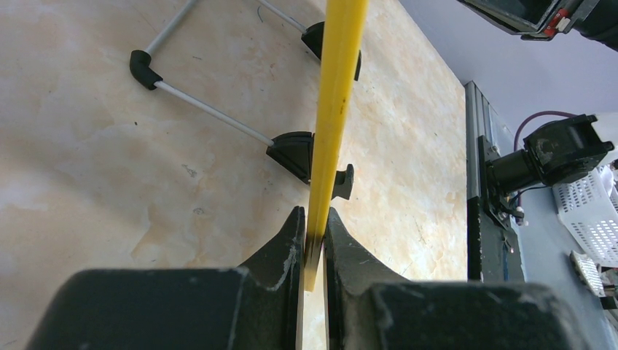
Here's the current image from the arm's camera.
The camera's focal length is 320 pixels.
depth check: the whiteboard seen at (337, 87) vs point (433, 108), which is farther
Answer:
Point (433, 108).
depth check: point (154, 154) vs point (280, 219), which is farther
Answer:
Point (280, 219).
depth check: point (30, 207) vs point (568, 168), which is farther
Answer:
Point (568, 168).
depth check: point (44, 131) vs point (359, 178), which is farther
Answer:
Point (359, 178).
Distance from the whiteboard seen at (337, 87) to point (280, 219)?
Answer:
16.9 cm.
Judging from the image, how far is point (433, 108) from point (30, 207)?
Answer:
51.4 cm.
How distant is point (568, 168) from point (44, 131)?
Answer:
57.3 cm.
